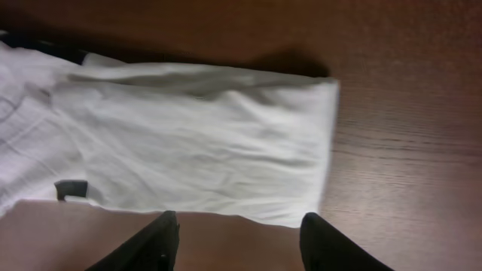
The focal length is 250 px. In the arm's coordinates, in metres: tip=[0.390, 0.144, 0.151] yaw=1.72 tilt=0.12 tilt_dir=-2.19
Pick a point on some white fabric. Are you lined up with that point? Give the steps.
White fabric: pixel (201, 138)
Going straight down, the gripper lands at: (252, 123)
Offset right in the image ≈ -0.048 m
Offset up in the image ≈ -0.017 m
Image right, in the arm's axes = (cos(yaw), sin(yaw)) = (cos(1.72), sin(1.72)) = (-0.149, 0.989)
Image up, in the arm's axes = (-sin(yaw), cos(yaw)) = (-0.989, -0.149)
Move = offset right × image right + offset up × image up = -0.048 × (-0.149, 0.989) + (-0.017) × (-0.989, -0.149) = (0.024, -0.045) m
Goal = tip + move = (0.390, 0.144) + (0.024, -0.045) = (0.414, 0.099) m
Distance to move = √(0.024² + (-0.045)²) = 0.051 m
Lined up (within 0.02 m)? 0.051 ≥ 0.02, so no
